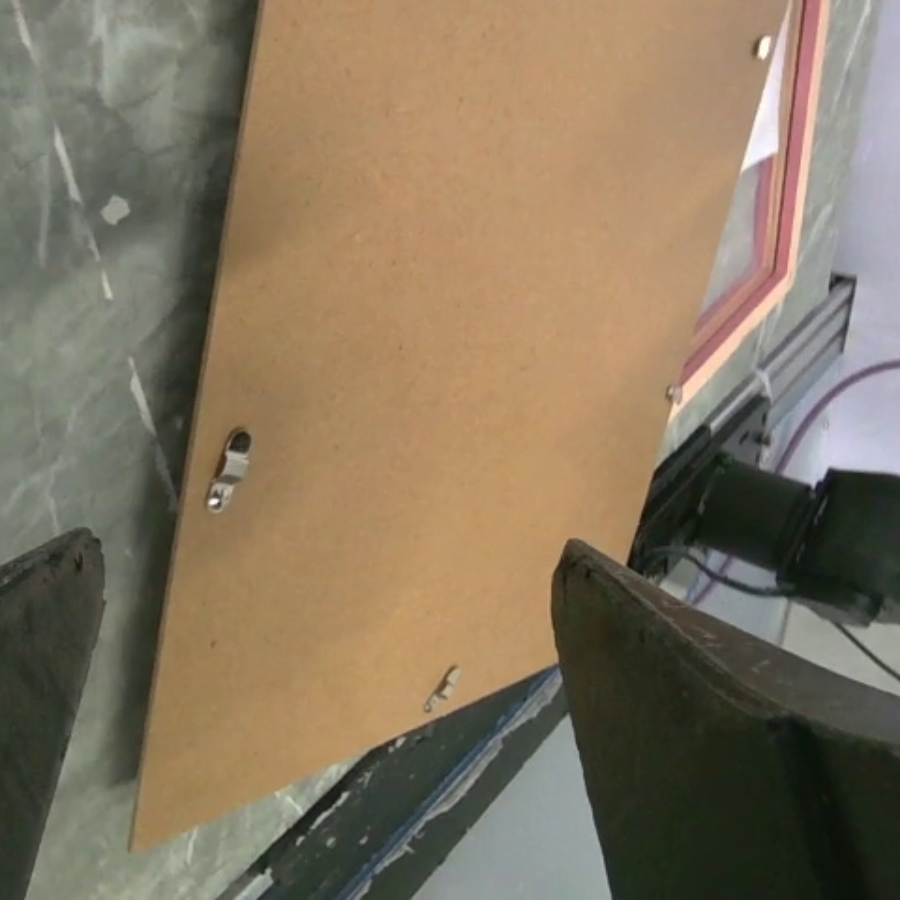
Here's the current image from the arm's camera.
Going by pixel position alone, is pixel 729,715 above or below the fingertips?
In the picture, pixel 729,715 is below the fingertips.

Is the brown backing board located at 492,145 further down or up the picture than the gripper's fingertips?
In the picture, the brown backing board located at 492,145 appears further up.

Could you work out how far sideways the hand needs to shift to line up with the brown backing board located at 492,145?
Something like 0.047 metres to the right.

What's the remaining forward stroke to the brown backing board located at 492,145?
I'd say 0.159 metres.

